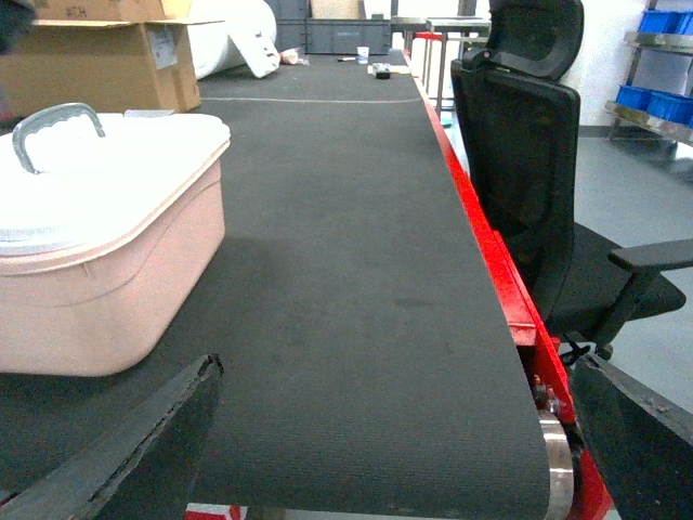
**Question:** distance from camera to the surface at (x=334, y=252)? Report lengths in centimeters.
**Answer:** I'd estimate 58.4cm.

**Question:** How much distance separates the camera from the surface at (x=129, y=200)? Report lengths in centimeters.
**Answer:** Depth: 33.9cm.

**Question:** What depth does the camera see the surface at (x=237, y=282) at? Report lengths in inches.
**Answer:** The depth is 20.4in.

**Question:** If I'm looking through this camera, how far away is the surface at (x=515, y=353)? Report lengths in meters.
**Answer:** 0.419m or so.

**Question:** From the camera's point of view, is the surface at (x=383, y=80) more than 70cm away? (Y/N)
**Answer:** Y.

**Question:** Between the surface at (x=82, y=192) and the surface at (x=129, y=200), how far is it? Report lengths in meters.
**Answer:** Somewhere around 0.032m.

